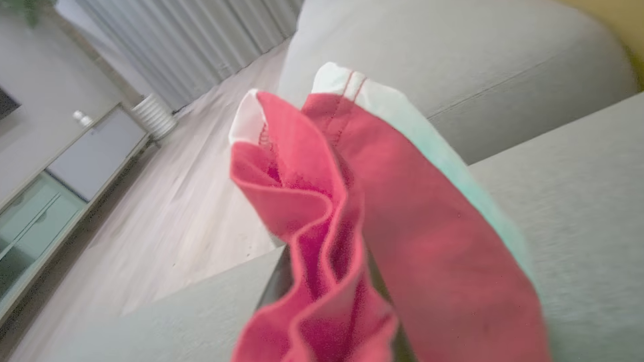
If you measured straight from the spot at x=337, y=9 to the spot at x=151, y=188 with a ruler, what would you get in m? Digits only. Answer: 1.740
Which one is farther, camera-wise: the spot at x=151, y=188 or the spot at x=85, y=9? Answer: spot at x=85, y=9
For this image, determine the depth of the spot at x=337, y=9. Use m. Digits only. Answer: 1.057
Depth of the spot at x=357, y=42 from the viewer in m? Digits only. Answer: 0.699
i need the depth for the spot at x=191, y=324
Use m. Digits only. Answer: 0.318
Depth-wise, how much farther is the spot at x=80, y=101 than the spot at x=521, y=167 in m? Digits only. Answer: 2.543
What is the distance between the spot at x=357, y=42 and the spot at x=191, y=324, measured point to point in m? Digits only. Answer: 0.612
